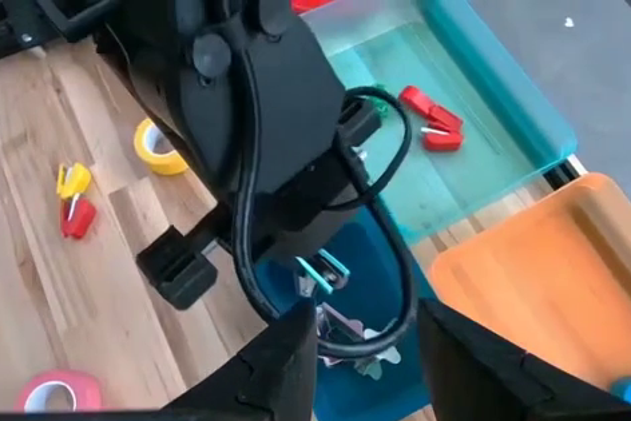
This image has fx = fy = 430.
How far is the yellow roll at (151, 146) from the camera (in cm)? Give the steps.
Actual size ≈ 6.0 cm
Edge pixels: (137, 129), (175, 174)
Apparent size = √((175 - 137)² + (174 - 129)²) = 59 px
Depth = focal length · actual size / apparent size = 430 · 6.0 / 59 = 43.7 cm
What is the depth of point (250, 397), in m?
0.060
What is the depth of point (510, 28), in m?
1.583
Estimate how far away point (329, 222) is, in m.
0.226
